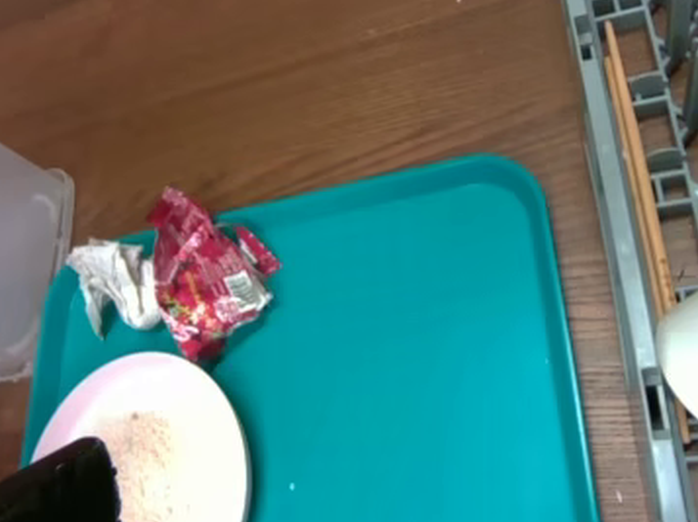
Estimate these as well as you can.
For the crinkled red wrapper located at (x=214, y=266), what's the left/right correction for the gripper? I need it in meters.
Roughly 0.151 m left.
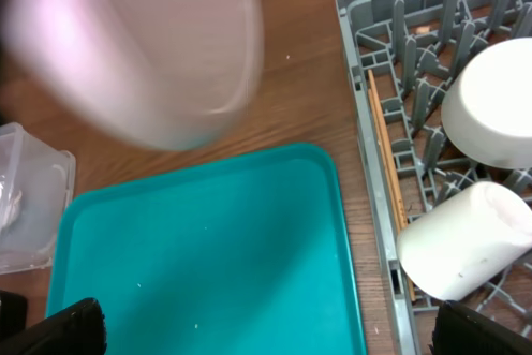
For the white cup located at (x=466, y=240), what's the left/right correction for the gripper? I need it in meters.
Roughly 0.142 m right.
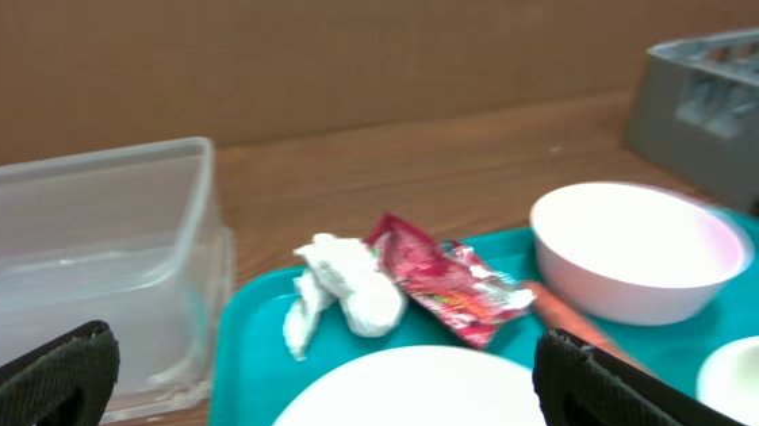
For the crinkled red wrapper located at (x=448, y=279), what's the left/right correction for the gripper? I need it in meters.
Roughly 0.088 m right.
